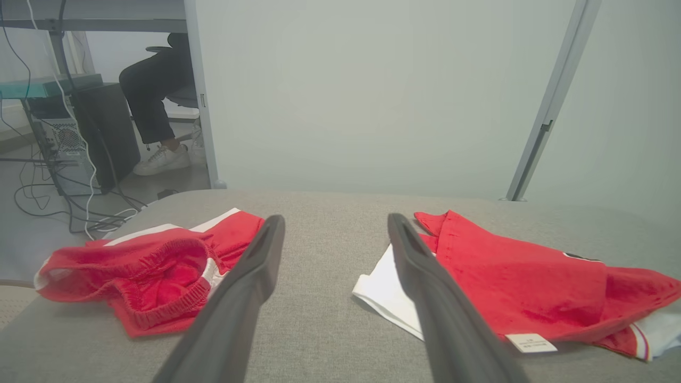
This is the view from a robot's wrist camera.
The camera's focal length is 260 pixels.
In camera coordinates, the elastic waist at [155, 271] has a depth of 0.250 m.
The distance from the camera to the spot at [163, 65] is 1.304 m.
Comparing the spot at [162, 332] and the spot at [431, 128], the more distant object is the spot at [431, 128].
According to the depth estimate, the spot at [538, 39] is 0.664 m from the camera.
